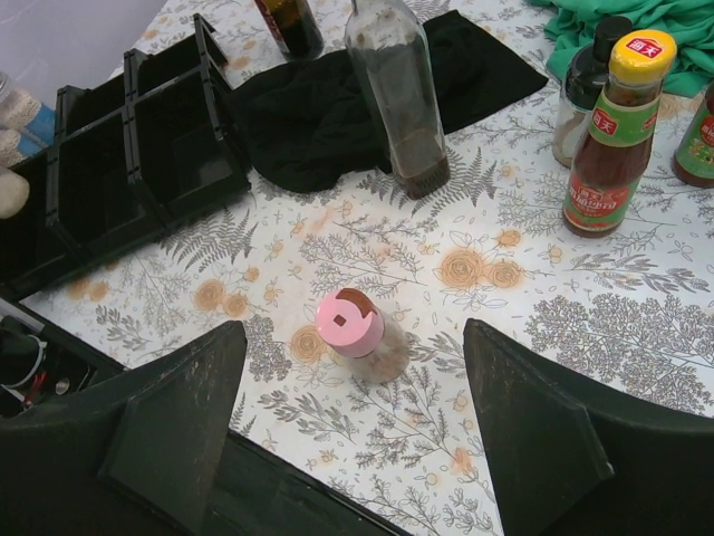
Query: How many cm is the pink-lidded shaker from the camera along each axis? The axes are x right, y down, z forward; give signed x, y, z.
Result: (0.6, 4.6, 32.4)
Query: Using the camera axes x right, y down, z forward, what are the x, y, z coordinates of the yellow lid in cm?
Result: (16.6, -12.6, 25.1)
